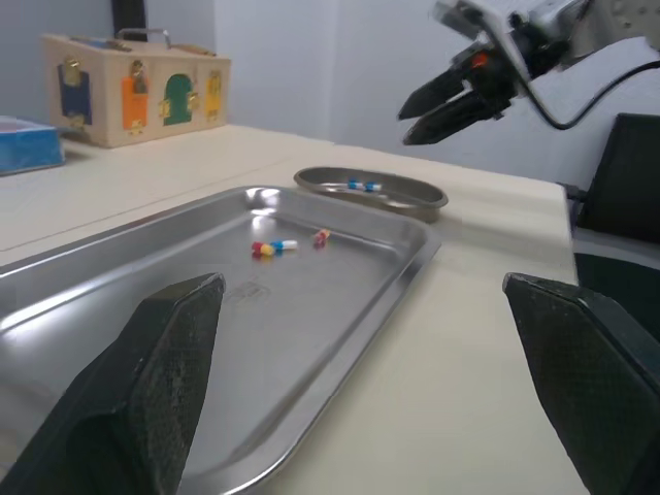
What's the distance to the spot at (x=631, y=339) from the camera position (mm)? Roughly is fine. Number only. 65
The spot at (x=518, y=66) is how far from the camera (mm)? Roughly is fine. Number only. 326
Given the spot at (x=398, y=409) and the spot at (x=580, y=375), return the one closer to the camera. spot at (x=580, y=375)
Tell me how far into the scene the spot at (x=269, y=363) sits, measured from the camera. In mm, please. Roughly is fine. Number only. 210
